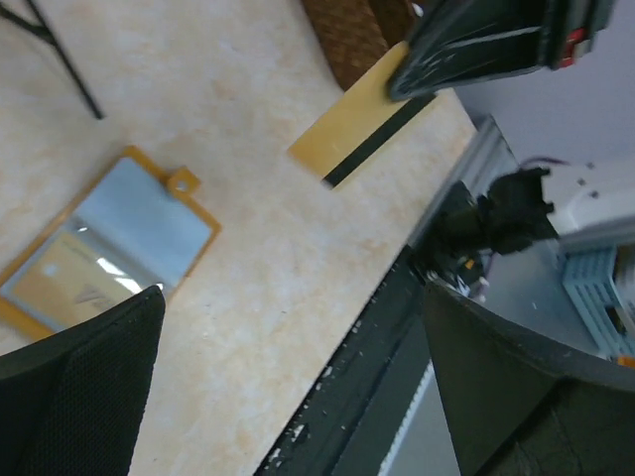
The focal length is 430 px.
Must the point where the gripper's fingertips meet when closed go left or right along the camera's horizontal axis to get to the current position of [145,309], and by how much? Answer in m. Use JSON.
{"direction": "left", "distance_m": 0.044}

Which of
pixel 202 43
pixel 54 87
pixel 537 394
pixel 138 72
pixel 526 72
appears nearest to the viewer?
pixel 537 394

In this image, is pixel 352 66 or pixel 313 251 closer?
pixel 313 251

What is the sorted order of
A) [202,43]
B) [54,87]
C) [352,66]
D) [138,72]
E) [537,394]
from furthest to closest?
[352,66]
[202,43]
[138,72]
[54,87]
[537,394]

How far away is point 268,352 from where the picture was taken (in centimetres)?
39.2

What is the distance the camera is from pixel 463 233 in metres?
0.562

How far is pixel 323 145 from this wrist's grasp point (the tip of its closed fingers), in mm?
129

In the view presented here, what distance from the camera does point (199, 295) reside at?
359 millimetres

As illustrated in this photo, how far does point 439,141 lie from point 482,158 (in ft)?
0.399

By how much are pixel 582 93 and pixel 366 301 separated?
0.523 metres

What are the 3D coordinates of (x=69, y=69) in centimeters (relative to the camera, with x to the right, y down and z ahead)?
(-18.2, -12.4, 30.3)

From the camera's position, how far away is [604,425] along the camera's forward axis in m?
0.064

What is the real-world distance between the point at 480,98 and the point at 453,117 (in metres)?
0.119

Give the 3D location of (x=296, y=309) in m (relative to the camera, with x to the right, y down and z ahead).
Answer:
(-0.022, 0.071, 0.423)

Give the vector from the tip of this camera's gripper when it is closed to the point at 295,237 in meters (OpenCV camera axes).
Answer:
(-0.016, -0.020, 0.292)

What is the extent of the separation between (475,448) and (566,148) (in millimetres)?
800

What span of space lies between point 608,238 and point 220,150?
753 millimetres

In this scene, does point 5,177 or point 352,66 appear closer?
point 5,177

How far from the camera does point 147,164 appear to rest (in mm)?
344

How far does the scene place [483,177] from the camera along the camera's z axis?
2.407 feet

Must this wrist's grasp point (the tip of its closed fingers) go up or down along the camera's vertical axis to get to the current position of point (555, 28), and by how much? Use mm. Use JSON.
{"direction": "up", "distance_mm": 122}

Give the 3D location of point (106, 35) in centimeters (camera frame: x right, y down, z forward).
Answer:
(-17.9, -17.2, 35.2)

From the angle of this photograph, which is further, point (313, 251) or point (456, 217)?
point (456, 217)

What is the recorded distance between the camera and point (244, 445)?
35.7 centimetres

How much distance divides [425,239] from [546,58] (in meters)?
0.360

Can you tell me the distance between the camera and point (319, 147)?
25.4cm

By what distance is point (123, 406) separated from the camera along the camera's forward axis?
11.0 centimetres
